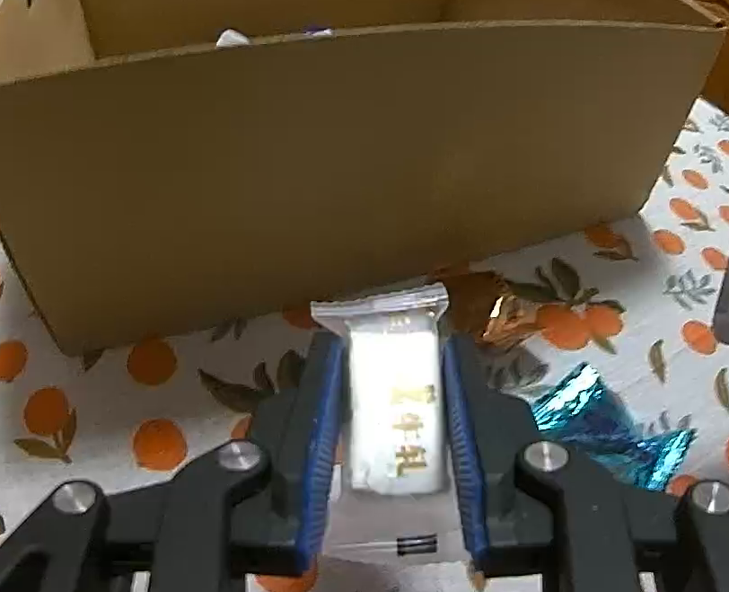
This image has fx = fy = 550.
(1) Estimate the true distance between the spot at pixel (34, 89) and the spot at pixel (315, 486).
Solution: About 11.4 cm
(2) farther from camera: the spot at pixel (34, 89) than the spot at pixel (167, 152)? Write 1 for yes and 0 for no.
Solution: 0
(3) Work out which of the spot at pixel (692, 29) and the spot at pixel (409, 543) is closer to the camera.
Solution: The spot at pixel (409, 543)
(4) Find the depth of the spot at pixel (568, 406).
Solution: About 19.6 cm
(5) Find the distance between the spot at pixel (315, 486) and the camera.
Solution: About 8.4 cm
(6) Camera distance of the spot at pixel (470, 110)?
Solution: About 17.5 cm
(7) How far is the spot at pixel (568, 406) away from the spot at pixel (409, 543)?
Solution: About 10.9 cm
